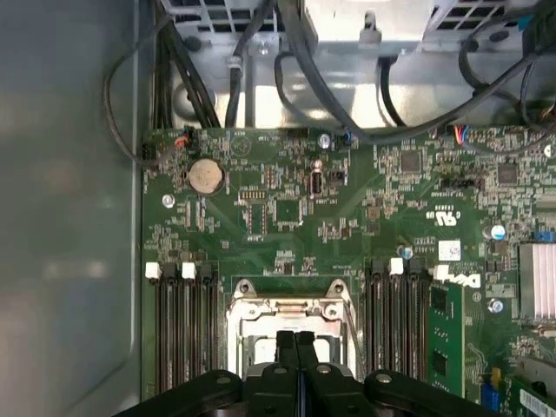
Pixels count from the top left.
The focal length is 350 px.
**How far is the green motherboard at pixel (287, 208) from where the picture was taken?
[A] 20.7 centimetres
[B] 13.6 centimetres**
A

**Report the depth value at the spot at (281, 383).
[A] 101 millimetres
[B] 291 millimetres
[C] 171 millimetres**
A

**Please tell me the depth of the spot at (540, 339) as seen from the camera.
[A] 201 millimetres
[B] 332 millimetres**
A

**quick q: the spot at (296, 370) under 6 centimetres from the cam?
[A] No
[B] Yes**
A

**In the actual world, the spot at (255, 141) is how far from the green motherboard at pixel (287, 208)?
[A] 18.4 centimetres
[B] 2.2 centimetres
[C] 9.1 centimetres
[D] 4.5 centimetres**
D

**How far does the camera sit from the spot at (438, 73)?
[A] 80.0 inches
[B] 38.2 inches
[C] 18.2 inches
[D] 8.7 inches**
D

